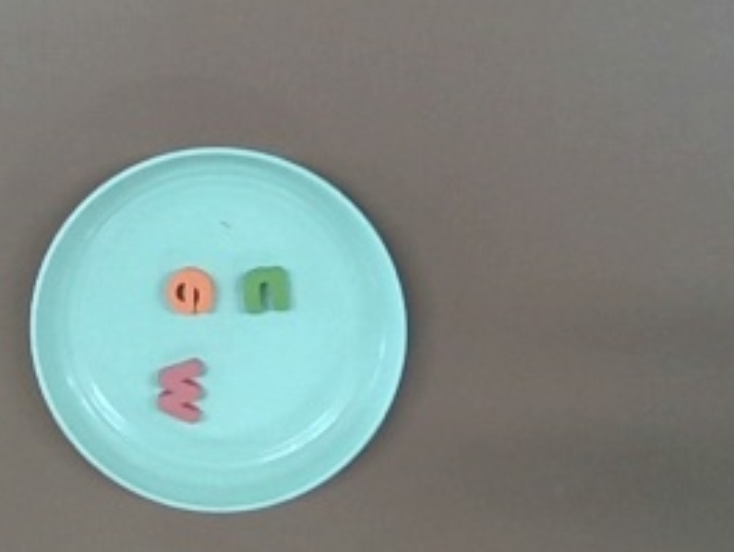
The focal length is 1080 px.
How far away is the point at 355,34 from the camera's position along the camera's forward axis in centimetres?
56.0

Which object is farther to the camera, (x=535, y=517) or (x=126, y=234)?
(x=535, y=517)

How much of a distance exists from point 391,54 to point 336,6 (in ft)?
0.124

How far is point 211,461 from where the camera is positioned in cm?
59.6

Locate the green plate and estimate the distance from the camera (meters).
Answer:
[303,411], 0.596 meters

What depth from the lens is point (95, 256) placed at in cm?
56.5

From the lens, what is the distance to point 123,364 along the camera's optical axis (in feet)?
1.914

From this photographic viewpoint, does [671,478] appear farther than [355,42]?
Yes

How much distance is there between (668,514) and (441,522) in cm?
12.8

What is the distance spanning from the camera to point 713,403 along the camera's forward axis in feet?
2.015

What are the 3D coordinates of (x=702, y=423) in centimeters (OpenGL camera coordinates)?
(18.5, -8.1, -61.6)

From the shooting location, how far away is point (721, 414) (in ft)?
2.020

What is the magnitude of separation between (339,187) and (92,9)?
160 millimetres

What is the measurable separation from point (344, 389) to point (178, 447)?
0.324 feet

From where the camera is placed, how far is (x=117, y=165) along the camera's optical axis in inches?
22.25

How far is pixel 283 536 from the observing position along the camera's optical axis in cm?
61.5

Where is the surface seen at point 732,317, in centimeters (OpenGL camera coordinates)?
(19.8, -2.2, -60.5)
